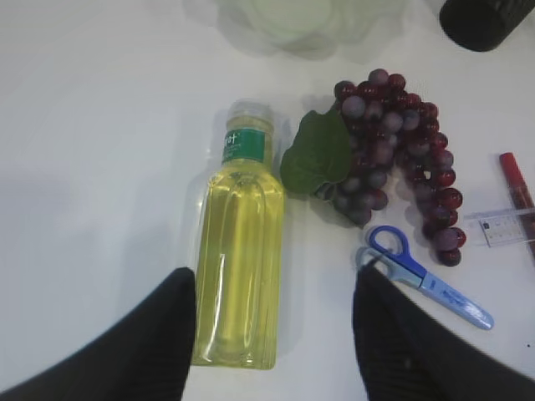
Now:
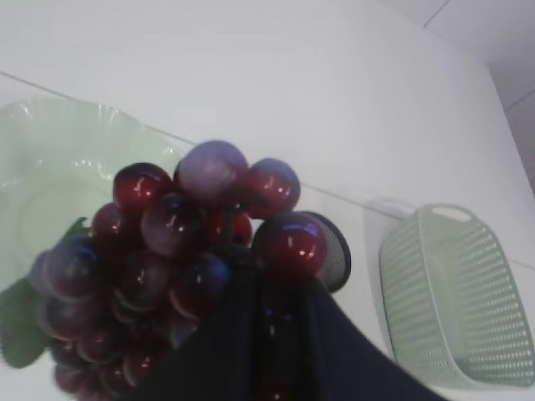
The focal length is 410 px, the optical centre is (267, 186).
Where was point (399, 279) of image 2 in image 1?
out of view
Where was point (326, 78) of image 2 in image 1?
out of view
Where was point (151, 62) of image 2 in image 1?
out of view
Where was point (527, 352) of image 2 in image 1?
out of view
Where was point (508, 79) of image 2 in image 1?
out of view
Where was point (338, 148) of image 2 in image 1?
out of view
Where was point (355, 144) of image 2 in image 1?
out of view
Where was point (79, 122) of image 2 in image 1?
out of view
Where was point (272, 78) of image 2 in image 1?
out of view
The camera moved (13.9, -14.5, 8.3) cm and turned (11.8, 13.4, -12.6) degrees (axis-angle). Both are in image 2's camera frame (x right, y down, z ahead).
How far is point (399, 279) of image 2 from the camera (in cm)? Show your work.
In image 1: out of view, so can't triangulate
Estimated depth ≈ 49.6 cm
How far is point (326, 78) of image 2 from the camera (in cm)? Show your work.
In image 1: out of view, so can't triangulate
Estimated depth ≈ 71.3 cm
